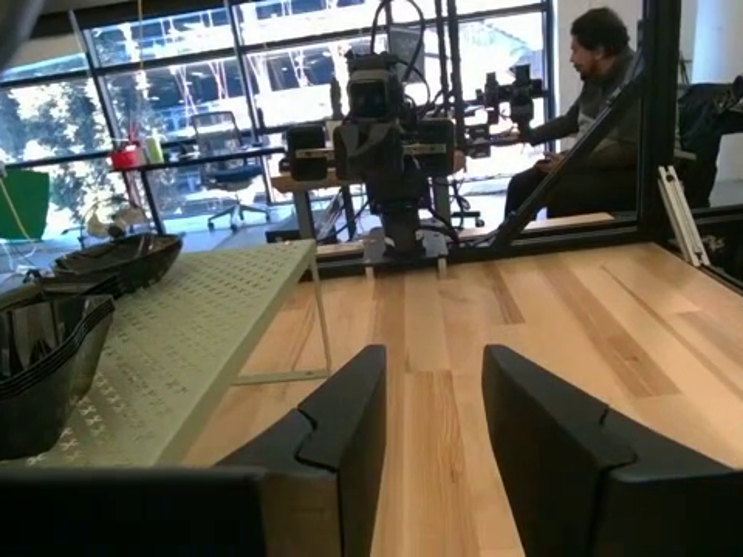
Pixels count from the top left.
distance, fingertips to the glossy black dish located at (138, 256) (cm): 33
